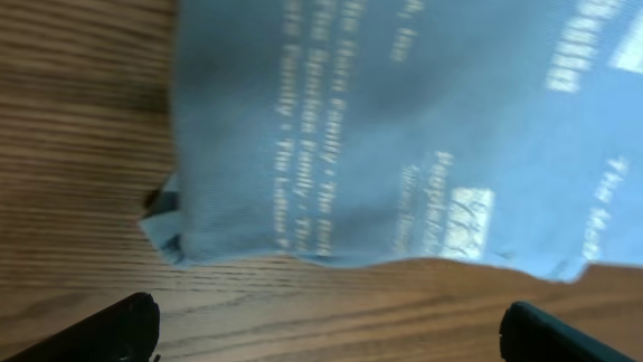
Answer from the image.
### Depth ordering question: pixel <296, 167> in front of pixel <404, 251> relative to the camera?
Yes.

### Of the two, pixel <369, 349> and pixel <224, 224>, which is closest to the camera?
Pixel <224, 224>.

### Farther one, pixel <604, 268> or pixel <189, 260>?
Pixel <604, 268>.

### I want to know how far pixel <519, 155> is from the camera.
158 mm.

### In the actual world, pixel <404, 251> is how far from pixel <519, 155>?
67 mm.

### In three-dimensional space, how far apart are pixel <189, 260> and pixel <296, 167>?
56 mm.

### Can you estimate how far pixel <369, 349> is from pixel <224, 224>?
115 mm.

